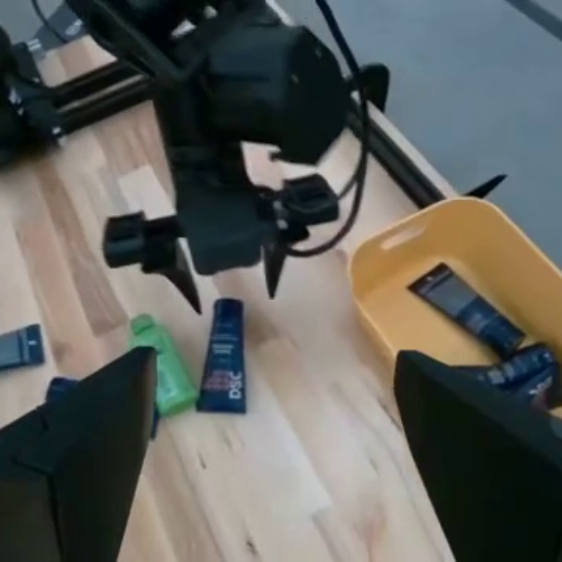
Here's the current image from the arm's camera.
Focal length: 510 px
[request] Suppose the image is mirrored across its vertical midline. Is the yellow bin at (462, 233) then right or left of centre?
[reply] Left.
[request] Taking x to grow rightward, would the offset dx = x_centre - x_object for the green bottle at (177, 395) be positive or negative?
[reply] Positive.
[request] Is the left half of the image free of the part of the yellow bin at (462, 233)?
[reply] Yes.
